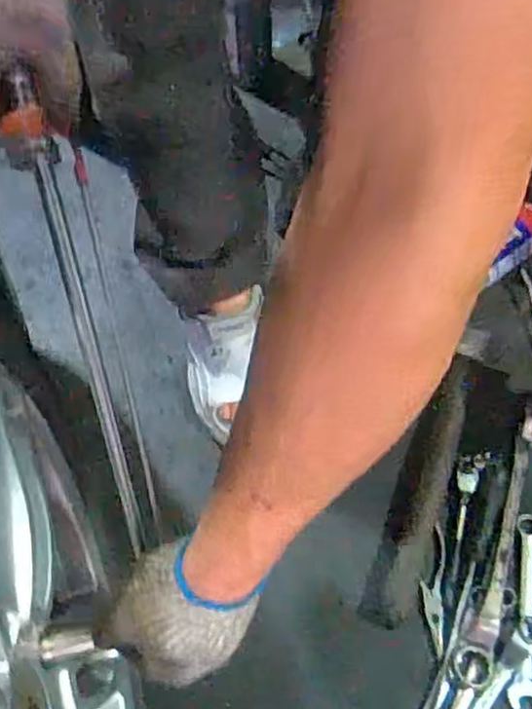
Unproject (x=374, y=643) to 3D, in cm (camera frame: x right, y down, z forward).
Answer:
(12.5, 33.2, 78.5)

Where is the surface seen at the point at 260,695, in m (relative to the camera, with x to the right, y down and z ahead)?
(-0.006, 0.397, 0.783)

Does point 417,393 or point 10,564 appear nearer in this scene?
point 417,393

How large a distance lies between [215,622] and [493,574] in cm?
47.7

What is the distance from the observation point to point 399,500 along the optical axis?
85.7 cm

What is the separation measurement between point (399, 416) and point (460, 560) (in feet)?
1.854

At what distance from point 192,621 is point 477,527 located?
51.1 centimetres

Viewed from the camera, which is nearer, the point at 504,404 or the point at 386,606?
the point at 386,606

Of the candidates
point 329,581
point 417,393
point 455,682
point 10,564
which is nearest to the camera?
point 417,393

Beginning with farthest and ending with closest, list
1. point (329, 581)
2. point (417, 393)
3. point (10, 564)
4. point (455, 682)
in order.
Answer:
point (329, 581), point (455, 682), point (10, 564), point (417, 393)

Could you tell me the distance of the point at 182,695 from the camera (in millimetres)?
777

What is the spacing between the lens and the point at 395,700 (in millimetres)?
747

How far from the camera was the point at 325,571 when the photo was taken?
839 millimetres

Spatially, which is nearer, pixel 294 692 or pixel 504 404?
pixel 294 692

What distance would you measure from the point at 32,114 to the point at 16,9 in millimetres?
60

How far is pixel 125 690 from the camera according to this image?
668mm

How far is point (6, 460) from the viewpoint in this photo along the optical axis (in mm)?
481

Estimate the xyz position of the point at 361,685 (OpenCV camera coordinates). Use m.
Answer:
(0.109, 0.374, 0.767)

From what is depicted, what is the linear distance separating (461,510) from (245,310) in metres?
0.352

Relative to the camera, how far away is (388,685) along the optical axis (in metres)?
0.758

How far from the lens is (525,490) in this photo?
873mm

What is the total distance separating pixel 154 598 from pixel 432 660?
46.8cm

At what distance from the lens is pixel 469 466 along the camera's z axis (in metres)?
0.867
